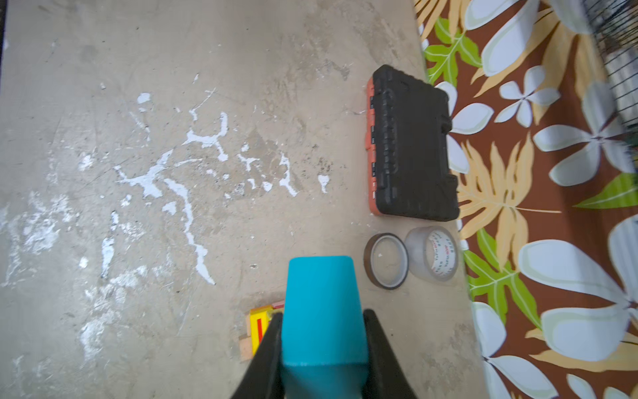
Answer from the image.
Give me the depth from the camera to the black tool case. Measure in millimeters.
392
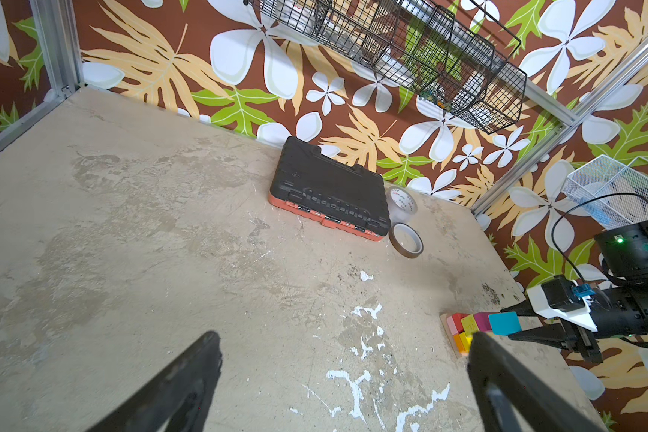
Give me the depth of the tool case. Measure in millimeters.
531
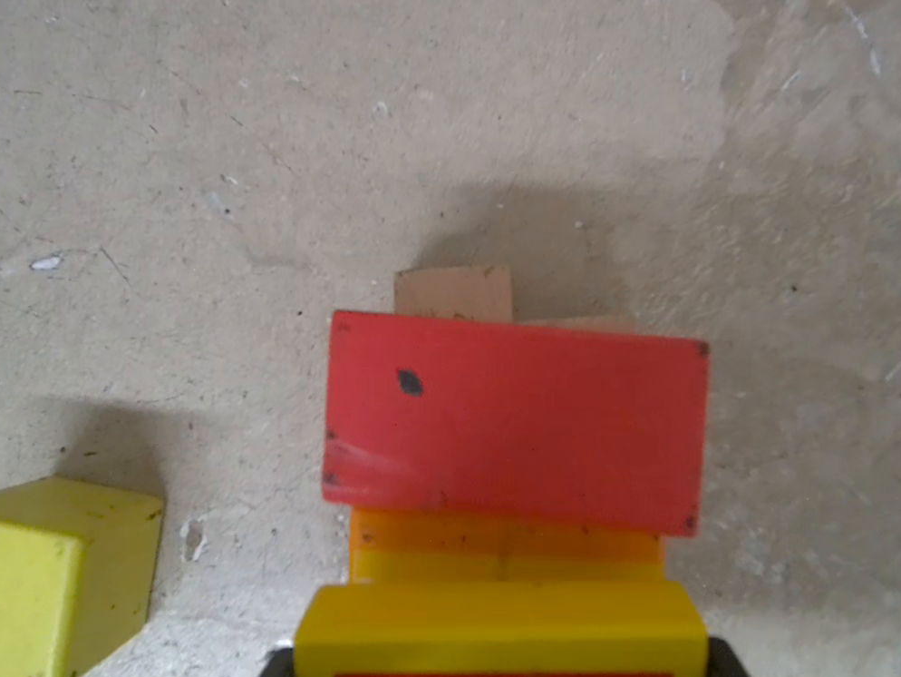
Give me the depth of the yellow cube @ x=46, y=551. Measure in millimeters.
117
